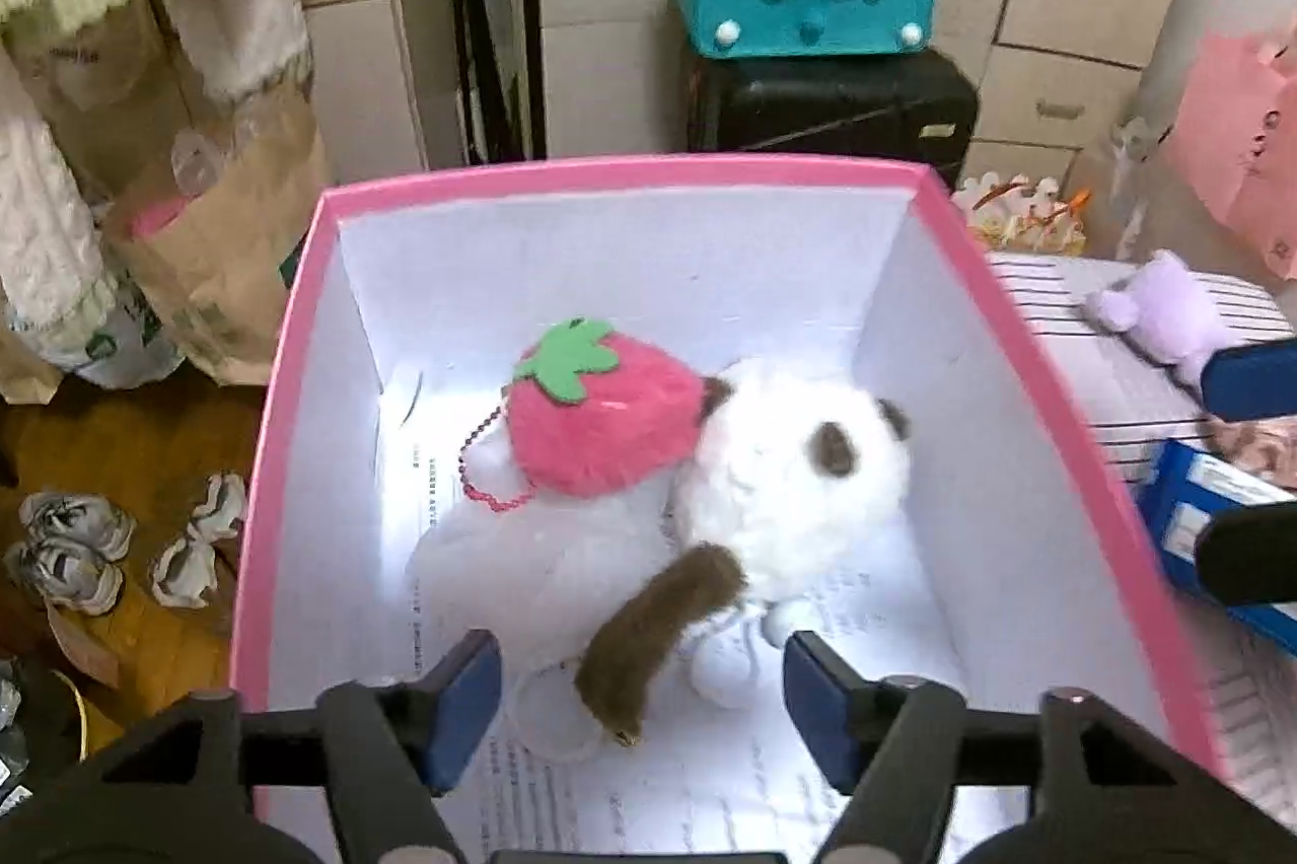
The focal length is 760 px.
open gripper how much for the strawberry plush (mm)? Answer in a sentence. The breadth of the strawberry plush is about 57 millimeters.
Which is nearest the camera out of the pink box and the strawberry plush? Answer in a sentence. Checking the pink box against the strawberry plush, the one with less depth is the pink box.
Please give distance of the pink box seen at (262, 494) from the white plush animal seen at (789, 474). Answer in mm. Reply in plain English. Straight-line distance, the pink box to the white plush animal: 138 millimeters.
